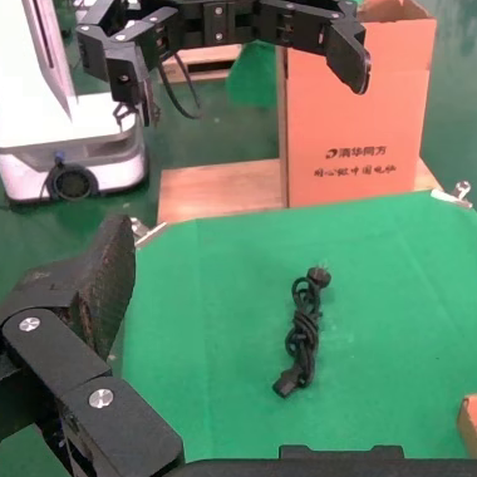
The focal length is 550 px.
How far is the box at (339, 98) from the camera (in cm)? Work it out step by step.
Actual size ≈ 39.1 cm
Edge pixels: (280, 101), (426, 96)
Size in pixels = √((426 - 280)² + (101 - 96)²) = 146 px
Distance from the camera = focal length · actual size / size in pixels = 550 · 39.1 / 146 = 147.3 cm
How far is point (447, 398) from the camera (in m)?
0.64
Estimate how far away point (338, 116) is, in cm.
148.0
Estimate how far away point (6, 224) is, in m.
2.08
